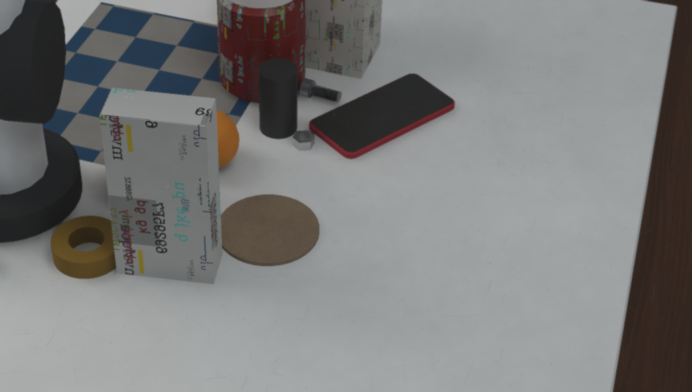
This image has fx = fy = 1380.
point-to-point distance the box near 163,184–the spot at pixel 2,174: 0.2 meters.
distance camera to the nut near 303,140: 1.3 meters.
the coaster near 268,230 z distance from camera: 1.3 meters.
the box near 163,184 or the bolt near 318,91 in front: The box.
